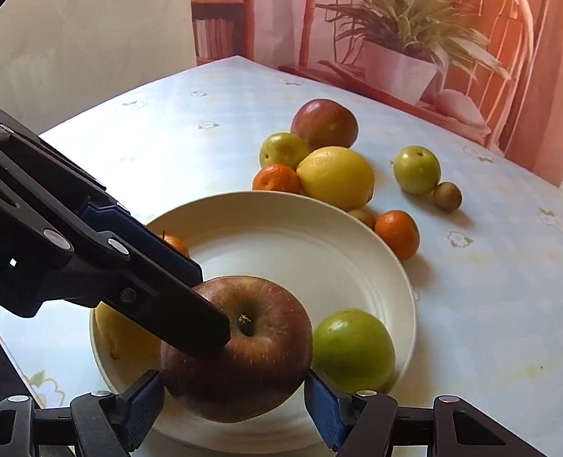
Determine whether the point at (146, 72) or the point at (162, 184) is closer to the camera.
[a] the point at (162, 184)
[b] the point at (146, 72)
[a] the point at (162, 184)
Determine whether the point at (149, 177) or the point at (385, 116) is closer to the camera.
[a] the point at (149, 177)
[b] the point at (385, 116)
[a] the point at (149, 177)
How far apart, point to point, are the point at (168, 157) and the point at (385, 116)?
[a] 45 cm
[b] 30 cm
[b] 30 cm
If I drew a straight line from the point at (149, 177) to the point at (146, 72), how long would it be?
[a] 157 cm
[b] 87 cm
[b] 87 cm
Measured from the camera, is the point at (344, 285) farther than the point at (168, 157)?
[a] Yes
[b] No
[b] No
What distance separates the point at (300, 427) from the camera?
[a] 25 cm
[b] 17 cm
[b] 17 cm
